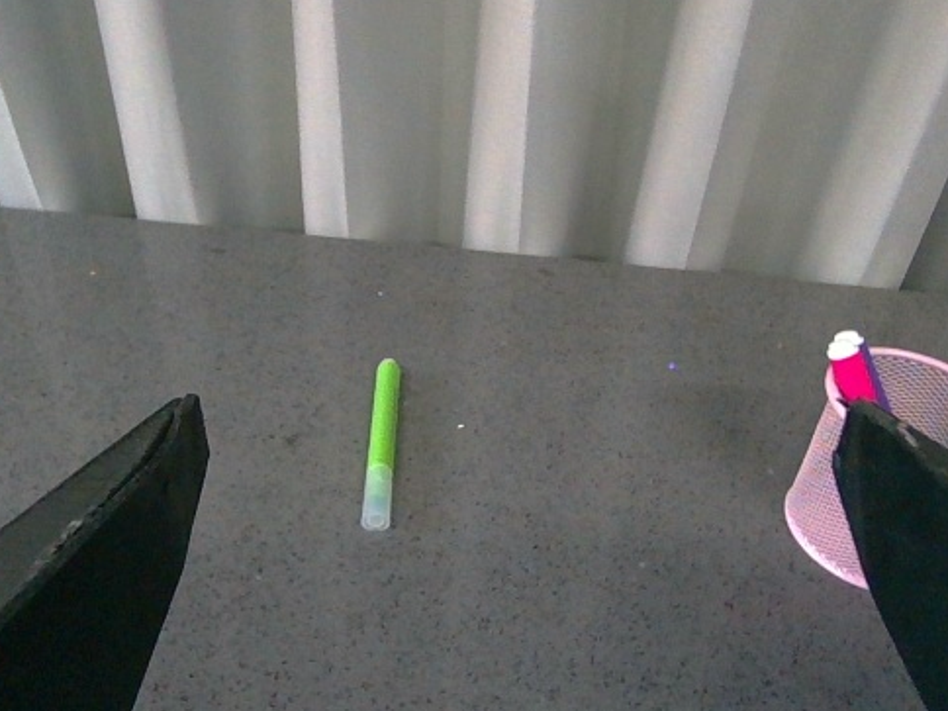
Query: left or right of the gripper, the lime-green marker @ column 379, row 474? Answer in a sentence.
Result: With respect to the fingers, the lime-green marker @ column 379, row 474 is located on the left.
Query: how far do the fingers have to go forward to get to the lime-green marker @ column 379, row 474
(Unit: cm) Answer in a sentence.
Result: Measured along the approach axis, the fingertips are short of the lime-green marker @ column 379, row 474 by 25.3 centimetres.
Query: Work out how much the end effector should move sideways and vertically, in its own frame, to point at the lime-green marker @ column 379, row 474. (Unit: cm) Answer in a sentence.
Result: To center the lime-green marker @ column 379, row 474 on the tool axis, the gripper moves 4.5 centimetres to the left and 26.0 centimetres down.
